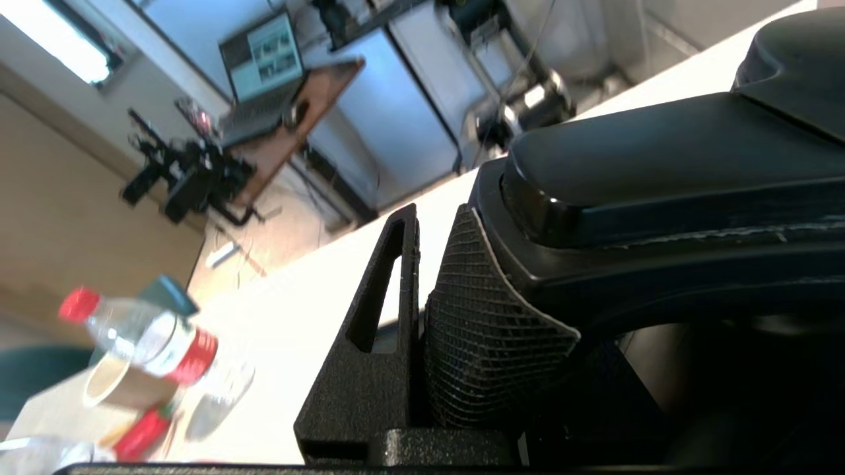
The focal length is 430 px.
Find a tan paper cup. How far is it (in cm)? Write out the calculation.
Location: (121, 386)
Edge pixels: (89, 377), (157, 405)
Size in the image = √((157 - 89)² + (405 - 377)²) = 74 px
Actual size ≈ 9.4 cm
Distance from the camera = focal length × actual size / size in the image = 430 × 9.4 / 74 = 54.6 cm
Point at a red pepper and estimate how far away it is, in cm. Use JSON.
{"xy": [148, 429], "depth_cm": 53.2}
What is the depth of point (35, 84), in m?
2.292
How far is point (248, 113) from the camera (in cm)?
130.0
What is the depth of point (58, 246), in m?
2.022
